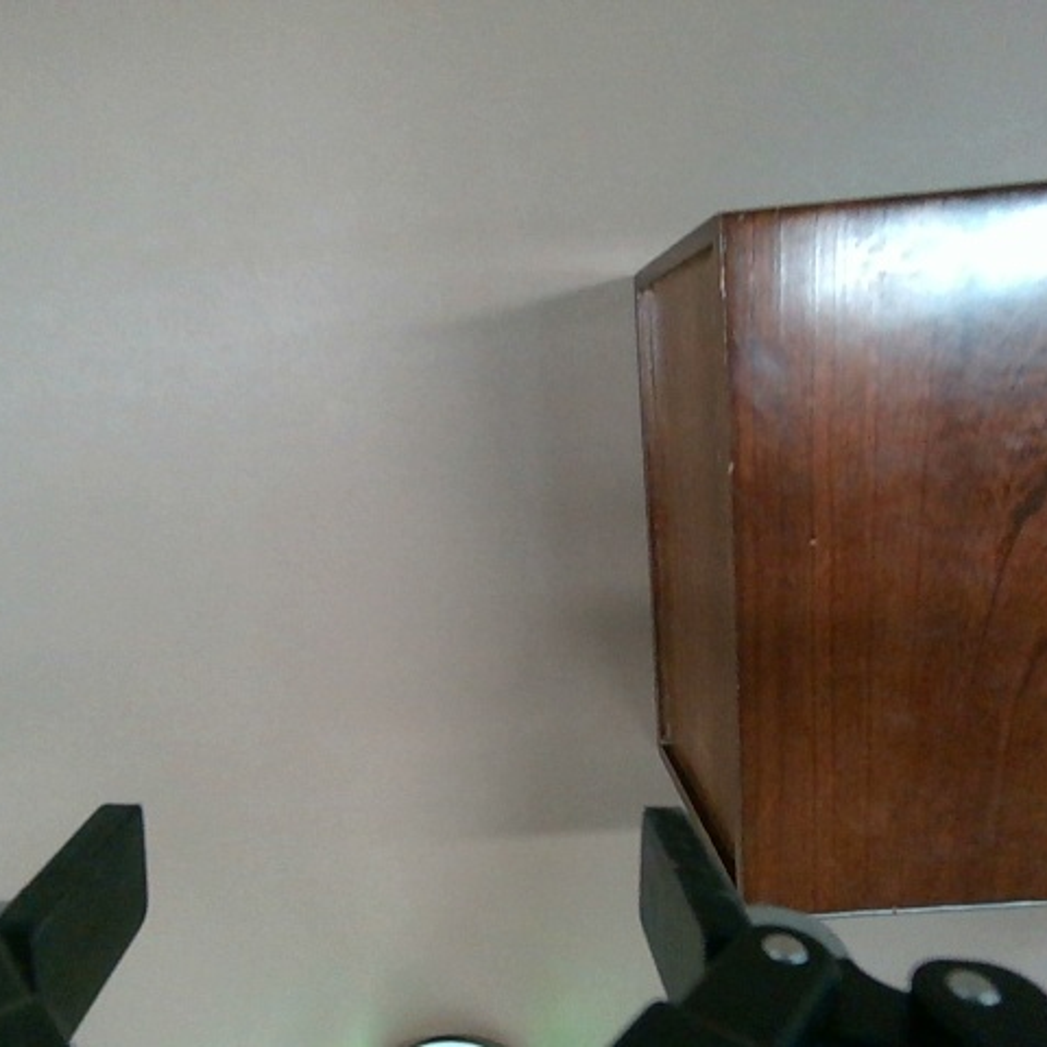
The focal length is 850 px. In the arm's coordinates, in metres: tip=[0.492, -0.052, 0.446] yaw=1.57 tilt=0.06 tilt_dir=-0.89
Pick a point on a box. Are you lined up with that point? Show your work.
Box: pixel (919, 548)
Going straight down, the gripper lands at: (462, 538)
Error right in the image ≈ 0.221 m
Error up in the image ≈ 0.021 m
Image right, in the arm's axes = (cos(yaw), sin(yaw)) = (cos(1.57), sin(1.57)) = (0.001, 1.000)
Image up, in the arm's axes = (-sin(yaw), cos(yaw)) = (-1.000, 0.001)
Move = error right × image right + error up × image up = 0.221 × (0.001, 1.000) + 0.021 × (-1.000, 0.001) = (-0.021, 0.221) m
New position = tip + move = (0.492, -0.052) + (-0.021, 0.221) = (0.471, 0.169) m
Length of the move = √((-0.021)² + 0.221²) = 0.222 m
Lined up (within 0.02 m)? 0.222 ≥ 0.02, so no
